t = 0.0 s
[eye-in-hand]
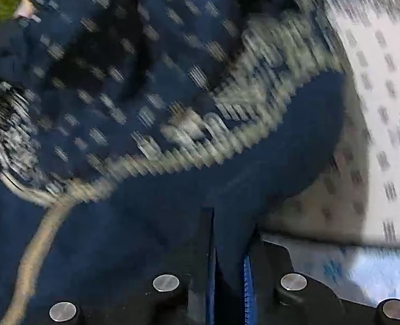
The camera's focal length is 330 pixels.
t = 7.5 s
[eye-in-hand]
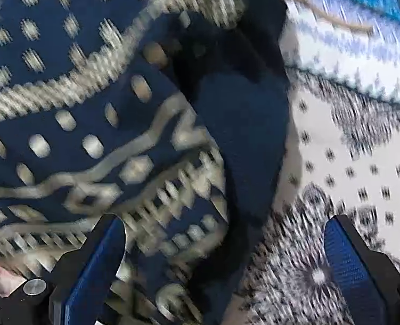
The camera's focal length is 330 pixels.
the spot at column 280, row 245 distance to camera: 16.4 centimeters
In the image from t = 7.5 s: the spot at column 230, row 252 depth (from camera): 15.8 centimeters
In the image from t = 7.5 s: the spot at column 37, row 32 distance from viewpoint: 15.3 centimeters
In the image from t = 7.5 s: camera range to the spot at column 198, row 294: 15.0 centimeters
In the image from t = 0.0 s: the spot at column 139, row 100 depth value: 25.6 centimeters
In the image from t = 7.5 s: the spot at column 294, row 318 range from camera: 14.3 centimeters
